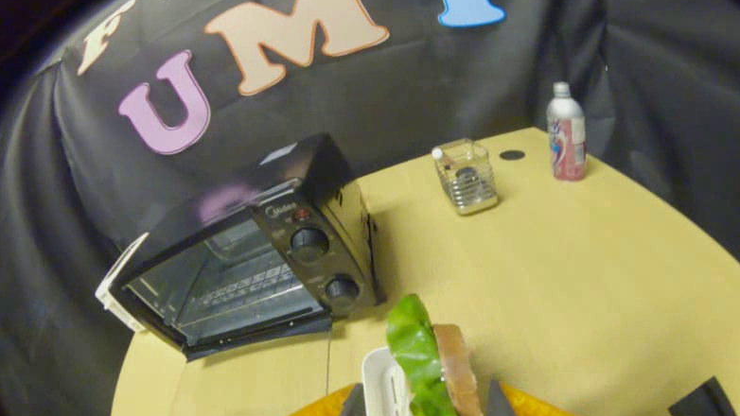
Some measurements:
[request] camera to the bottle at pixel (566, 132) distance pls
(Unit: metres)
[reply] 0.411 m.
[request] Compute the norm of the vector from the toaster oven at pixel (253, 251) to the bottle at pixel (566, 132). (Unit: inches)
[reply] 22.7 in.
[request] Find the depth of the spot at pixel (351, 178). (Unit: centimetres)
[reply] 47.3 cm.
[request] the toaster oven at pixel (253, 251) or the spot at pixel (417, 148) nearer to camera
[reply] The toaster oven at pixel (253, 251).
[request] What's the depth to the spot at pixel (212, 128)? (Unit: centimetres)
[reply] 71.7 cm.
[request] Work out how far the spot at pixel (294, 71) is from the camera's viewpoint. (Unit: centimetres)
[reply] 64.9 cm.
